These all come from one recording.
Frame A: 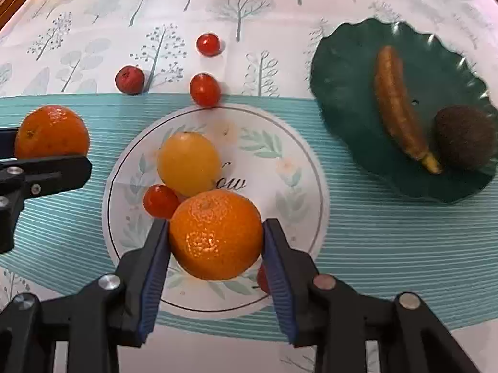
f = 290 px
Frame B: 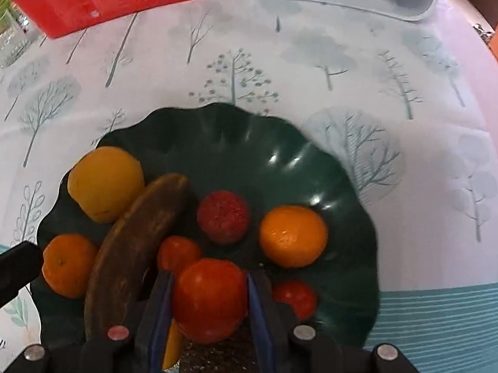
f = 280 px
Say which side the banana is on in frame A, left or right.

right

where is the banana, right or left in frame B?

left

